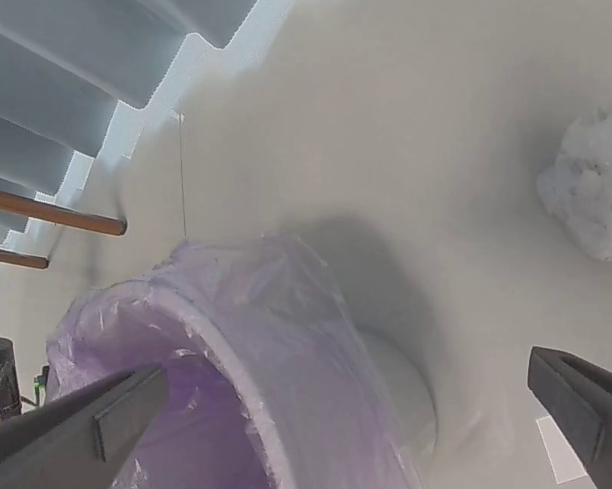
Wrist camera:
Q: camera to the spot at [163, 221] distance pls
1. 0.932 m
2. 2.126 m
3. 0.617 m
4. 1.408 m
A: 3
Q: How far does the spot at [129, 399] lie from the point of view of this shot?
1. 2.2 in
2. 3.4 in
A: 2
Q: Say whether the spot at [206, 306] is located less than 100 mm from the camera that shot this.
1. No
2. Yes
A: 1
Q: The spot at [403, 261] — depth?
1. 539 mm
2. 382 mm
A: 2
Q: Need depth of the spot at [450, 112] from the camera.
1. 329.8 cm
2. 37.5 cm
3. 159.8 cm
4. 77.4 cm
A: 2
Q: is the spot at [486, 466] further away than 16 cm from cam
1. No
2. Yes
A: 2
